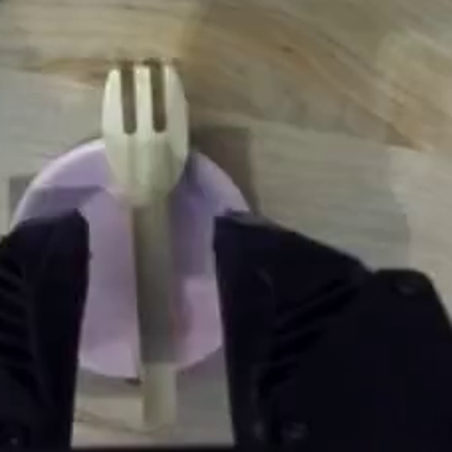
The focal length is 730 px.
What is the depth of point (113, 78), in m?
0.210
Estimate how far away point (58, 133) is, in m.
0.231
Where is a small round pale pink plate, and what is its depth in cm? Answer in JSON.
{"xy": [72, 185], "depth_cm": 22.5}
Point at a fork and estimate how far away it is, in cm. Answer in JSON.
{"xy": [143, 96], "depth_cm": 20.9}
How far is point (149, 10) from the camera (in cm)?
22.2
